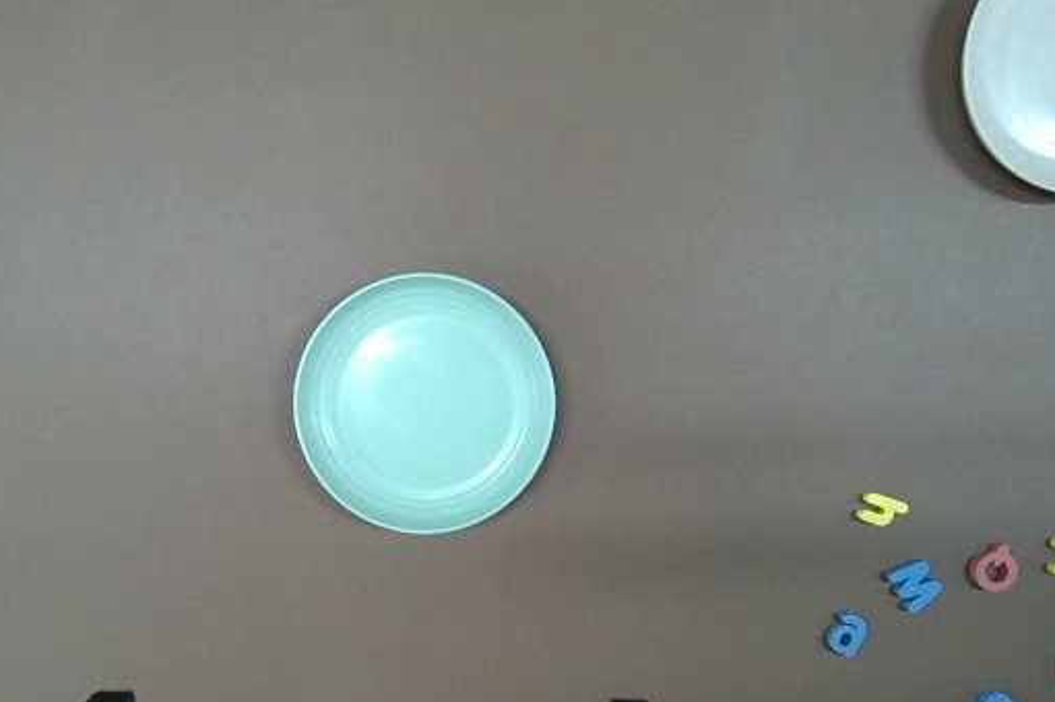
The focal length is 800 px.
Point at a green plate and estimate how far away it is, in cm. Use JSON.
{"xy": [424, 391], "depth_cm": 63.0}
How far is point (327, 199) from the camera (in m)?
0.620
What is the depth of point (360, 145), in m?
0.615
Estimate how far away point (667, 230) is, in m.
0.615
